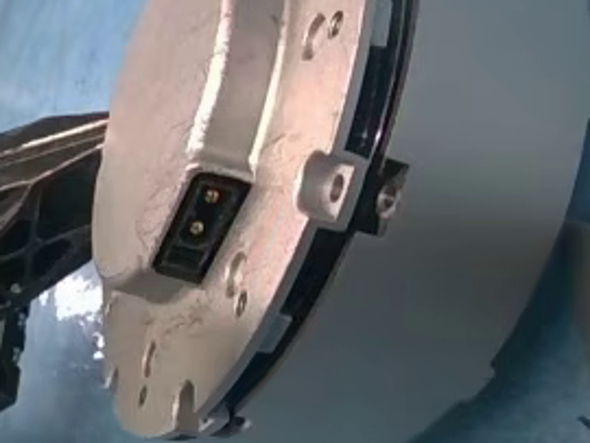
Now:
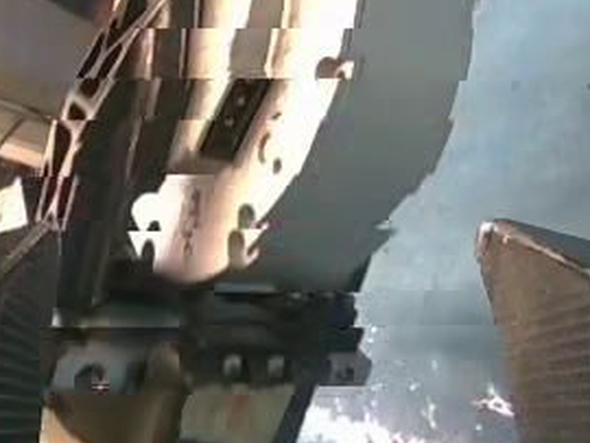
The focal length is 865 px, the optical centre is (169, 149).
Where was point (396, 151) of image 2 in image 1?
moved
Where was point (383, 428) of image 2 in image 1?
hidden
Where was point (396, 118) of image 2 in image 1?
moved
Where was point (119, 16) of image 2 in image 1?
moved
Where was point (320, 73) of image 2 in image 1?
moved
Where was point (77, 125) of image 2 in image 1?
moved
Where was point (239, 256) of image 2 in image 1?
moved
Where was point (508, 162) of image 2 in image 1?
out of view
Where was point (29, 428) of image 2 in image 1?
on the gripper
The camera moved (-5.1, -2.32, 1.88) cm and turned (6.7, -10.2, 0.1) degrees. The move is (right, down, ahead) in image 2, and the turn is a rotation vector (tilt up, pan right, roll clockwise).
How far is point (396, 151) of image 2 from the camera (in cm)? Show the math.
In image 1: it moved, so can't triangulate
Depth by eye ≈ 13.0 cm
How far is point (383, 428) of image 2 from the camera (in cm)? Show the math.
In image 1: hidden, so can't triangulate
Depth by eye ≈ 27.0 cm
